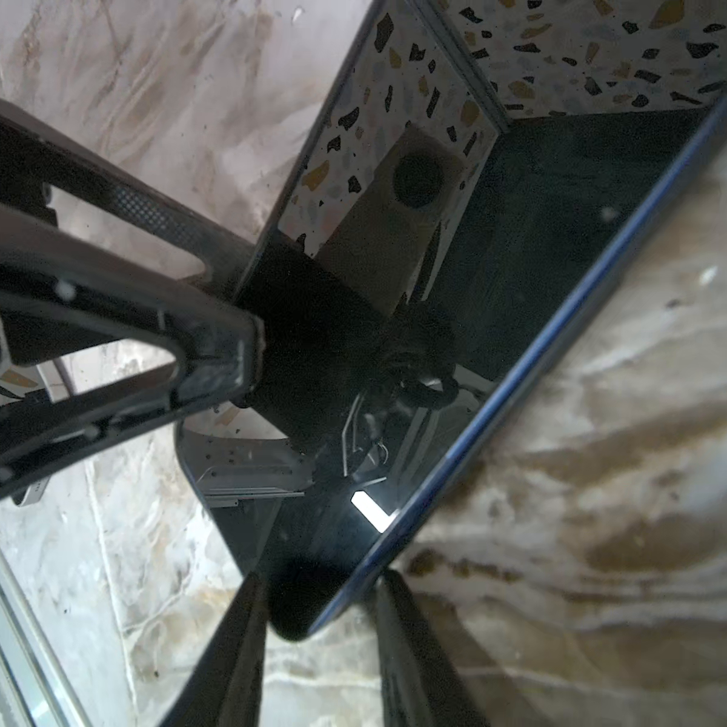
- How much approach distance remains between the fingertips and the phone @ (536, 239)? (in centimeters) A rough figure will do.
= 2
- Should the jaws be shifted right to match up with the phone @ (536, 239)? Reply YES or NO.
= YES
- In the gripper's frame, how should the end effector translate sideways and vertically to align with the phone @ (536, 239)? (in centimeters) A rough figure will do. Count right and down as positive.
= (4, -7)
